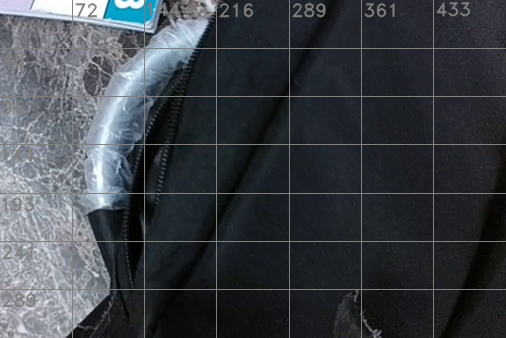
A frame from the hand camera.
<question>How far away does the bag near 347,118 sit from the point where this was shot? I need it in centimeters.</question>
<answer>11.9</answer>
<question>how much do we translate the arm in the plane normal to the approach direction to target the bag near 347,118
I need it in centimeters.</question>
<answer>right by 3.9 and up by 4.2</answer>
